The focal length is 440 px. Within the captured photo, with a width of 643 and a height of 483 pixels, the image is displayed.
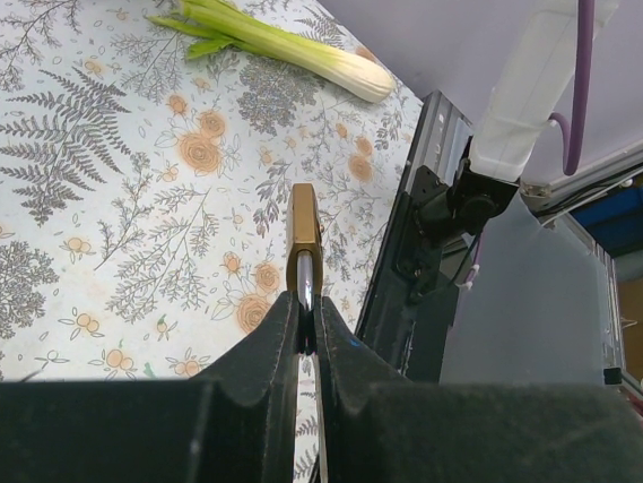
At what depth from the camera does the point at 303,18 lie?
630mm

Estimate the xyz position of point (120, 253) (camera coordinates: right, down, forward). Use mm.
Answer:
(-165, 10, 358)

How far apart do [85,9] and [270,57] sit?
20.7 cm

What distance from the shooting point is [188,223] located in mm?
405

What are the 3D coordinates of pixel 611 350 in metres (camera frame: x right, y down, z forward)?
(0.540, 0.202, 0.824)

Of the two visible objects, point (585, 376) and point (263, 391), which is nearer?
point (263, 391)

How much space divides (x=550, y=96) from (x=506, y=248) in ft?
1.192

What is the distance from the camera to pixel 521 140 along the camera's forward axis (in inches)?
17.71

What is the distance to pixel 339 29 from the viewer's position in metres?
0.672

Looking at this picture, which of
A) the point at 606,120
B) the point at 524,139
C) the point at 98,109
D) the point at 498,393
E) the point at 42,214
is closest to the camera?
the point at 498,393

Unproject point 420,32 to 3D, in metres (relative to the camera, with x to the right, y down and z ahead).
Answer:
(0.156, -0.328, 0.703)

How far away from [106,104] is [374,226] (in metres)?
0.322

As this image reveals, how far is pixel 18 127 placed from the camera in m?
0.348

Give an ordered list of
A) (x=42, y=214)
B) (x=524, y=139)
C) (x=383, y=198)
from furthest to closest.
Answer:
(x=383, y=198)
(x=524, y=139)
(x=42, y=214)

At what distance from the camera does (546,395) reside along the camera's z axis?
34mm

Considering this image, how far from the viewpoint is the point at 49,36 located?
0.391 metres

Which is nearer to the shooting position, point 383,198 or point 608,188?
point 383,198

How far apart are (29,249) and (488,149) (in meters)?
0.429

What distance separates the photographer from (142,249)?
14.60 inches

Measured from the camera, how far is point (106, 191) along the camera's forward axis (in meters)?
0.371

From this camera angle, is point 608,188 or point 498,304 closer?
point 498,304

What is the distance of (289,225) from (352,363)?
0.228 feet

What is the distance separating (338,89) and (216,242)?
1.031 ft
